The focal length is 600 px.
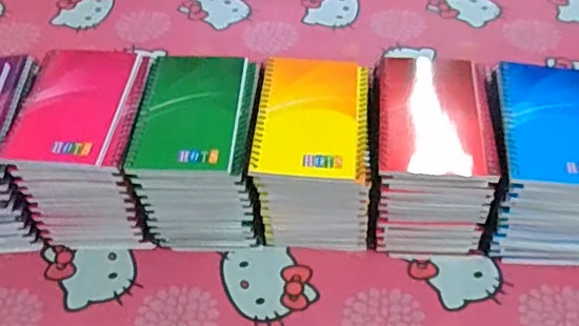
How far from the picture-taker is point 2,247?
21.31 inches

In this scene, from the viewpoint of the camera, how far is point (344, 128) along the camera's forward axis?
48.2cm

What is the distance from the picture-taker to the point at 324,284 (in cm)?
51.9

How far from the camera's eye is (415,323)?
1.636 feet

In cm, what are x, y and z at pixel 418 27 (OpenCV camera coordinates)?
(15.9, -16.6, 74.1)

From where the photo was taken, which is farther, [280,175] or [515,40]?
[515,40]

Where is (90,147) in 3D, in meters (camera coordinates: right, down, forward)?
(-0.157, -0.012, 0.475)

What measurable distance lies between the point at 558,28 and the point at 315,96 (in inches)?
15.86

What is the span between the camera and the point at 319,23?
752 mm

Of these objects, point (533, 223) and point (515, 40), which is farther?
point (515, 40)

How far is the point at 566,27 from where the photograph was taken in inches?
29.23

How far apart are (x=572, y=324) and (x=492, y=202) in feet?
0.414

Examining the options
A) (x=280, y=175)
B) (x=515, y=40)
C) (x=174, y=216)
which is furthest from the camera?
(x=515, y=40)

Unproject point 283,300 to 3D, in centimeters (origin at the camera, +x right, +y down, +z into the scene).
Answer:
(-0.5, 11.7, 51.2)

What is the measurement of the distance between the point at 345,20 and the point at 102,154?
15.54 inches

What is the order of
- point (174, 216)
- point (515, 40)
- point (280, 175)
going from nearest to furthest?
point (280, 175) < point (174, 216) < point (515, 40)

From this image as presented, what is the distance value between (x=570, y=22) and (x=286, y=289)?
50.8cm

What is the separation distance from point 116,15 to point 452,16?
1.402ft

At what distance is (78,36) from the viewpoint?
0.737m

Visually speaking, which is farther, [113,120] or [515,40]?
[515,40]

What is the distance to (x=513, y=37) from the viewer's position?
72.9 cm

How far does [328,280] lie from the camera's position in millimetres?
522

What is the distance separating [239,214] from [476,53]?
1.233 feet
